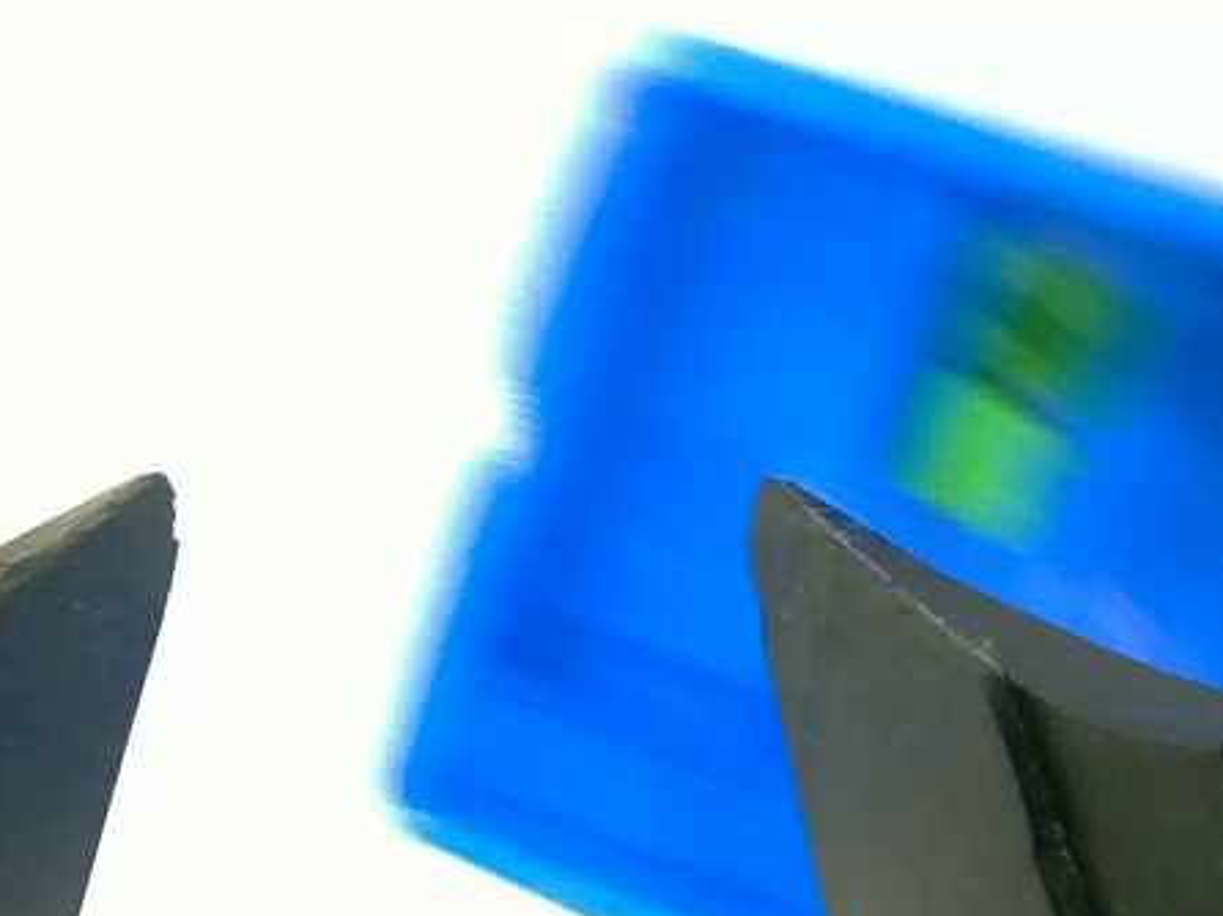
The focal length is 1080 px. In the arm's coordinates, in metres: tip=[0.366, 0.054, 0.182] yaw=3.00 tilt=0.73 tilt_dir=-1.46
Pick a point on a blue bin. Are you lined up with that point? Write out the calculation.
Blue bin: at (793, 237)
Where the gripper would land if it went straight down: (568, 381)
Error right in the picture ≈ 0.050 m
Error up in the picture ≈ 0.028 m
Picture right, in the arm's axes = (cos(yaw), sin(yaw)) = (cos(3.00), sin(3.00)) = (-0.990, 0.141)
Picture up, in the arm's axes = (-sin(yaw), cos(yaw)) = (-0.141, -0.990)
Move = error right × picture right + error up × picture up = 0.050 × (-0.990, 0.141) + 0.028 × (-0.141, -0.990) = (-0.053, -0.021) m
Goal = tip + move = (0.366, 0.054) + (-0.053, -0.021) = (0.313, 0.033) m
Distance to move = √((-0.053)² + (-0.021)²) = 0.057 m
Lined up (within 0.02 m)? 0.057 ≥ 0.02, so no
